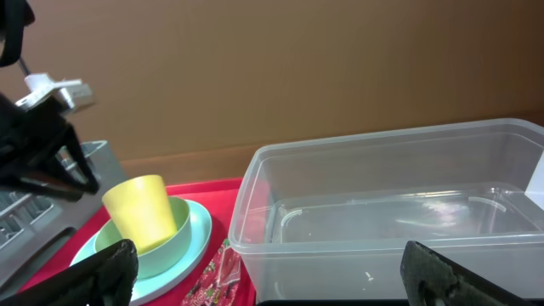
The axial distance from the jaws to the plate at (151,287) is 13.5 cm.
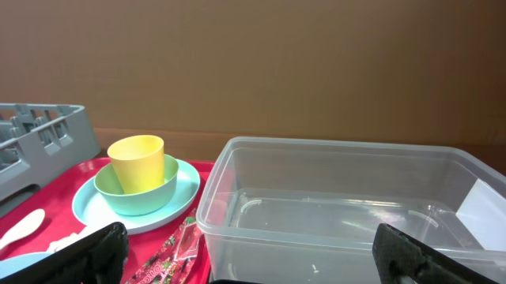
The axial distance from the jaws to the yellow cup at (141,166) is 22.2 cm.
